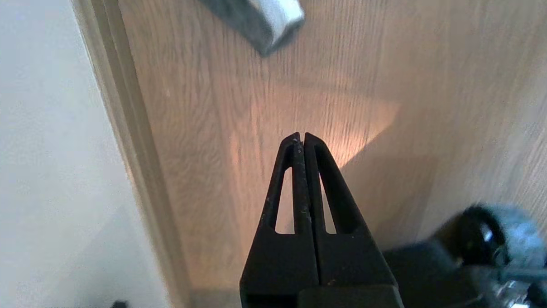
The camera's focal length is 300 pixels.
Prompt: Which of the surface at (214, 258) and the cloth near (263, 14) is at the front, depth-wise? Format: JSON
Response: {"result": "cloth near (263, 14)"}

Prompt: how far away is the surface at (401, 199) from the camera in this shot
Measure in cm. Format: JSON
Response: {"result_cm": 54.6}

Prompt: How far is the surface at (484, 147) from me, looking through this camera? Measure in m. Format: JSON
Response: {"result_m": 0.483}

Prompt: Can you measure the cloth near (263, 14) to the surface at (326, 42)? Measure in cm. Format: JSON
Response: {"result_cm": 10.4}

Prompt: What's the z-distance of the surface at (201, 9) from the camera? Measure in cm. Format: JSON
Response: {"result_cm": 41.0}

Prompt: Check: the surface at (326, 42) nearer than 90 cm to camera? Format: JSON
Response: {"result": true}

